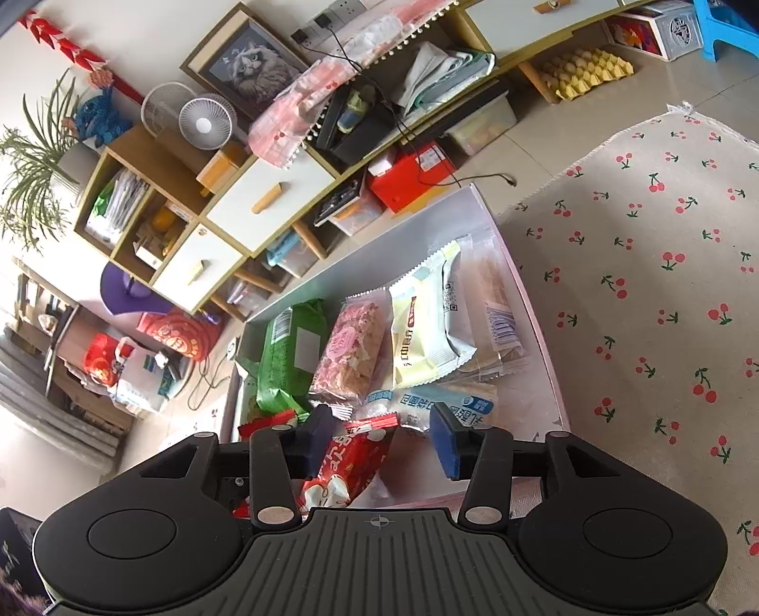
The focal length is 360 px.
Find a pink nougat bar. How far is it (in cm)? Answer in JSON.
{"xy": [348, 350], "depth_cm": 23.5}
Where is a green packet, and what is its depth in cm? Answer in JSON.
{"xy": [284, 360], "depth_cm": 25.8}
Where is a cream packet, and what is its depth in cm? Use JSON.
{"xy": [422, 331], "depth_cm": 19.9}
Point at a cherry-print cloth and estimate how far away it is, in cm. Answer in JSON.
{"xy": [641, 284], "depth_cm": 16.0}
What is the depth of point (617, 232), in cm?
18.4
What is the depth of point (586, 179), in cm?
21.8
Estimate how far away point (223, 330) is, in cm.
142.0
